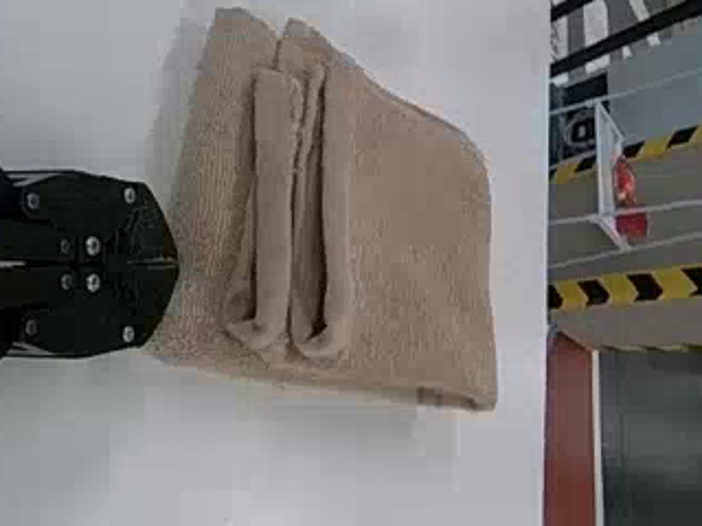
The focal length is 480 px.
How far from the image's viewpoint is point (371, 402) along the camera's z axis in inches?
11.37

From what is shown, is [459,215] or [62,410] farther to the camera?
[459,215]

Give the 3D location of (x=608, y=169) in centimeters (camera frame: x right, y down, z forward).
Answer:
(99.7, -36.1, 186.4)

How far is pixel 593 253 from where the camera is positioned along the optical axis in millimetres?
2048

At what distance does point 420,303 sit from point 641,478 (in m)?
3.56

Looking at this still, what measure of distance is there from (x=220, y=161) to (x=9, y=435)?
133mm

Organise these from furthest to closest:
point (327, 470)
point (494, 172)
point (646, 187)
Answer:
1. point (646, 187)
2. point (494, 172)
3. point (327, 470)

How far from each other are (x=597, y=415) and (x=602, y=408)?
0.09 meters

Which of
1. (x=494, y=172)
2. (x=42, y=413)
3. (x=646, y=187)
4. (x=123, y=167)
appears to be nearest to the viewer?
(x=42, y=413)

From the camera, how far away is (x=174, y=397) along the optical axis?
8.00 inches

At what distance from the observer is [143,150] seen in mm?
215

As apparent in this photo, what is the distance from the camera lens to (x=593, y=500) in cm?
248.9

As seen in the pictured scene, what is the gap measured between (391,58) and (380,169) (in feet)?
0.47

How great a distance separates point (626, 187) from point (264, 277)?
78.37 inches

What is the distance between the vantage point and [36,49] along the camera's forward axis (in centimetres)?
19.0

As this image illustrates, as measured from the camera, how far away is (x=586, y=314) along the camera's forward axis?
2.16m

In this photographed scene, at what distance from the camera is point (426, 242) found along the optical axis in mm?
287

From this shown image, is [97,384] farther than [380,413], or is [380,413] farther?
[380,413]

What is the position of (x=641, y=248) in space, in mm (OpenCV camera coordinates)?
(1118, -55, 1856)

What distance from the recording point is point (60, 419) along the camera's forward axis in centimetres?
17.1

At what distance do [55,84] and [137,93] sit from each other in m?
0.03

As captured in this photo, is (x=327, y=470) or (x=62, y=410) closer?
(x=62, y=410)

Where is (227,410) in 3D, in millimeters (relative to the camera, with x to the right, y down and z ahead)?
(-58, 69, 220)
